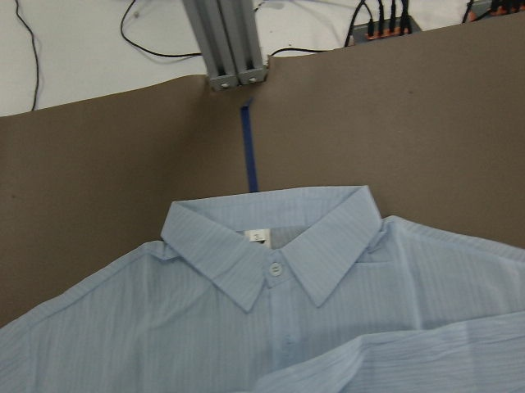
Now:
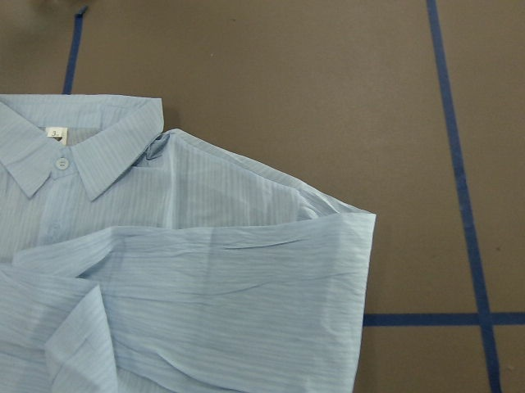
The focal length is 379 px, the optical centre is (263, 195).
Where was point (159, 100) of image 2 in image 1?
[366, 187]
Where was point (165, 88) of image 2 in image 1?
[359, 174]
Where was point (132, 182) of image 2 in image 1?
[358, 281]
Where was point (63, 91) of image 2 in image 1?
[249, 189]
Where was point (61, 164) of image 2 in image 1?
[275, 269]
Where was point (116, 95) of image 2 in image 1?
[310, 187]
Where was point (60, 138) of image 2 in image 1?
[263, 241]
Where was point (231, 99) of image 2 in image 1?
[436, 177]
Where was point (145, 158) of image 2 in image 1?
[367, 252]
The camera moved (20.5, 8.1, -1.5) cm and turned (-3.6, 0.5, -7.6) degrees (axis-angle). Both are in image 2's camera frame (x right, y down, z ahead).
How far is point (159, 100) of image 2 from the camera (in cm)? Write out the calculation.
Match in image 1: (366, 187)
Lens distortion: small
With the camera's turn undone = (366, 187) rotated by (3.6, -0.5, 7.6) degrees = (364, 177)
Shift in x = 364 - 159 = 205 px
Pixels from centre = 364 - 263 = 101 px
Depth = (focal length × move right - pixels from centre × move ahead) / shift = (379 × 20.5 - 101 × (-1.5)) / 205 = (7769.5 - (-151.5)) / 205 = 7921 / 205 = 38.6 cm
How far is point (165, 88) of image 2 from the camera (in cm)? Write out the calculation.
Match in image 1: (359, 174)
Lens distortion: small
With the camera's turn undone = (359, 174) rotated by (3.6, -0.5, 7.6) degrees = (359, 163)
Shift in x = 359 - 165 = 194 px
Pixels from centre = 359 - 263 = 96 px
Depth = (focal length × move right - pixels from centre × move ahead) / shift = (379 × 20.5 - 96 × (-1.5)) / 194 = (7769.5 - (-144)) / 194 = 7913.5 / 194 = 40.8 cm
